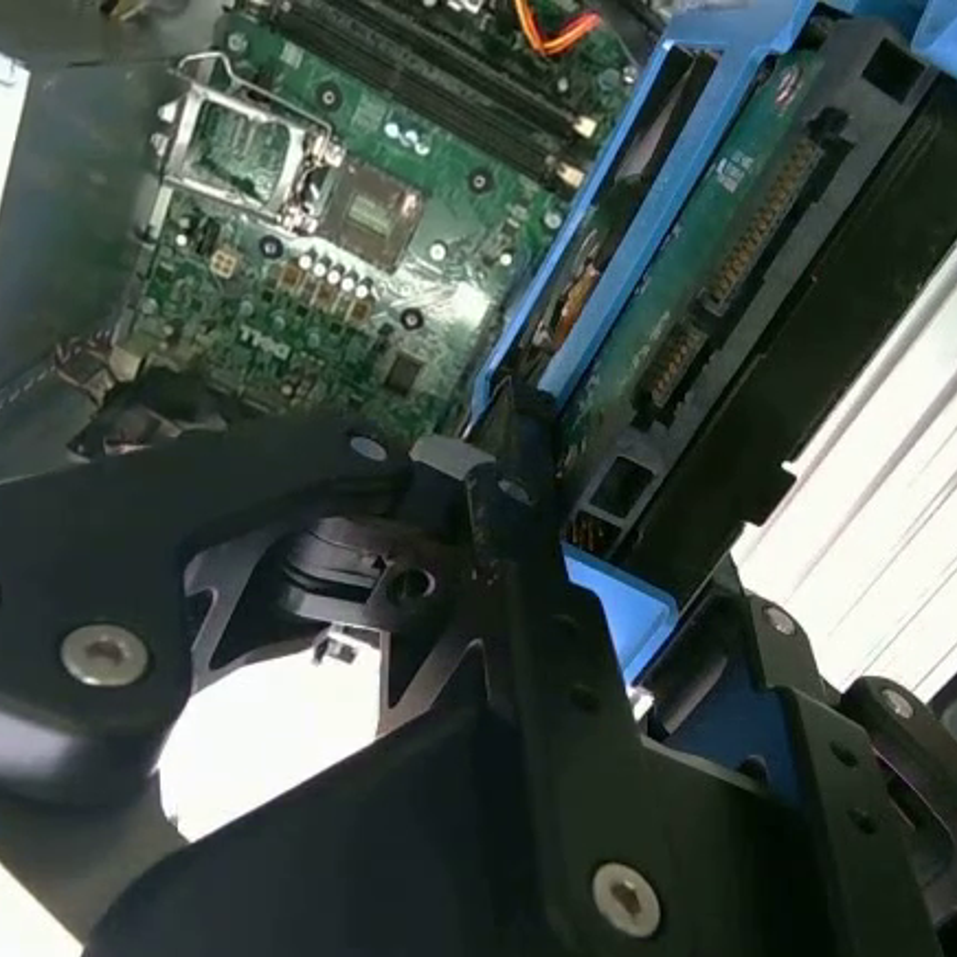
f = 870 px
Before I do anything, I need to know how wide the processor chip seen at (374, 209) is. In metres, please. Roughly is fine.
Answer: about 0.04 m
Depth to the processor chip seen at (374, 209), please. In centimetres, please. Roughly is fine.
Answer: about 41 cm
